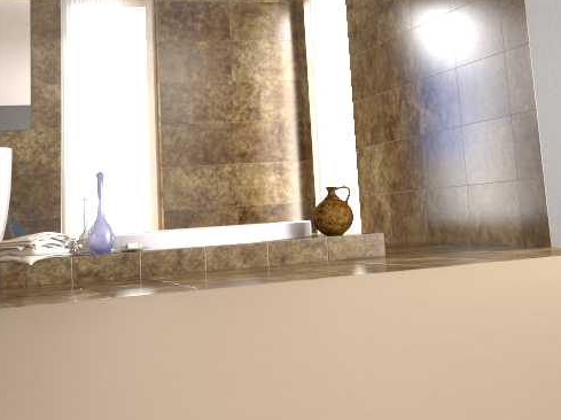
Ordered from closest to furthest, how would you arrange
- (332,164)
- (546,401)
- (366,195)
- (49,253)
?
(546,401)
(49,253)
(366,195)
(332,164)

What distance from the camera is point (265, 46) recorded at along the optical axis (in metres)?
8.76

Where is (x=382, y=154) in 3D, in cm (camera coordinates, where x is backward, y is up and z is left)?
(-720, 40, -74)

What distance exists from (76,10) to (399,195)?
325 cm

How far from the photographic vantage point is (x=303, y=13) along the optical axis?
8.68 meters

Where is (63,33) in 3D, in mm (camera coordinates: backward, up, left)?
(-8204, 1449, 1799)

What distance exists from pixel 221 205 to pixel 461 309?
243 inches

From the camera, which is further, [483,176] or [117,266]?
[483,176]

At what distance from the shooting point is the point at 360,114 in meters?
7.55

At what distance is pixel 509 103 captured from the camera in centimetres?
545

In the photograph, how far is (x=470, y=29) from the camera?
5795 millimetres

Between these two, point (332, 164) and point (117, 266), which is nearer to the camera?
point (117, 266)

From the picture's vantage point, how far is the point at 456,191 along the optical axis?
6155 mm

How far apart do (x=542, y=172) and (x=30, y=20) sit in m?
4.73

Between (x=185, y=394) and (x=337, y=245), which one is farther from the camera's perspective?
(x=337, y=245)

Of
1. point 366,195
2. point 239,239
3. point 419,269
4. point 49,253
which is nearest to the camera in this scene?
point 419,269

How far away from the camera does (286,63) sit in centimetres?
881

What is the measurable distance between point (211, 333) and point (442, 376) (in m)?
0.93

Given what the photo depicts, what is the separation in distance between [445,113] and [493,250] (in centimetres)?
125

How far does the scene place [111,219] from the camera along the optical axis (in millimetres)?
8295

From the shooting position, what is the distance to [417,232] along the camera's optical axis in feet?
22.1

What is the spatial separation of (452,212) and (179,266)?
73.8 inches

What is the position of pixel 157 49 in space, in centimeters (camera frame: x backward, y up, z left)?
(-850, 136, 106)
